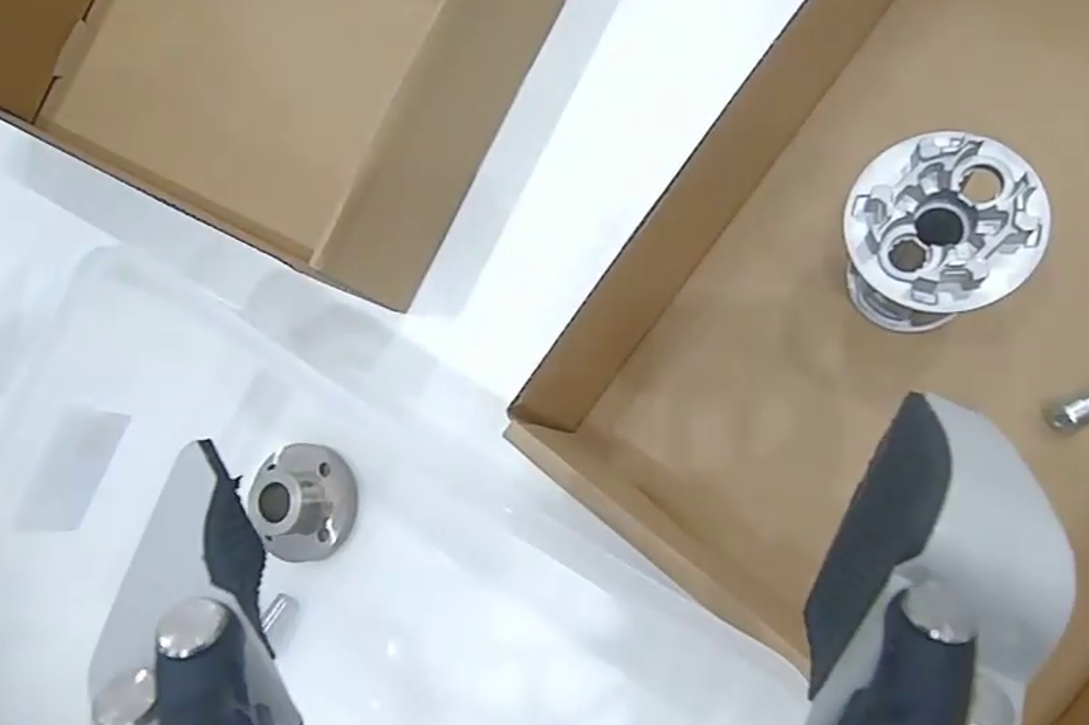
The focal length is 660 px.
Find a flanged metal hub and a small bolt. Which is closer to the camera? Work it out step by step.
Flanged metal hub: at (305, 500), depth ≈ 29.1 cm
Small bolt: at (1081, 406), depth ≈ 22.3 cm
Compare the depths: 22.3 < 29.1
Answer: small bolt
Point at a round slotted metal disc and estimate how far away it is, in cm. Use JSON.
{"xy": [951, 225], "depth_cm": 20.1}
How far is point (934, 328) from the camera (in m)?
0.237
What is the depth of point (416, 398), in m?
0.306
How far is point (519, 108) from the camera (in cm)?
31.0
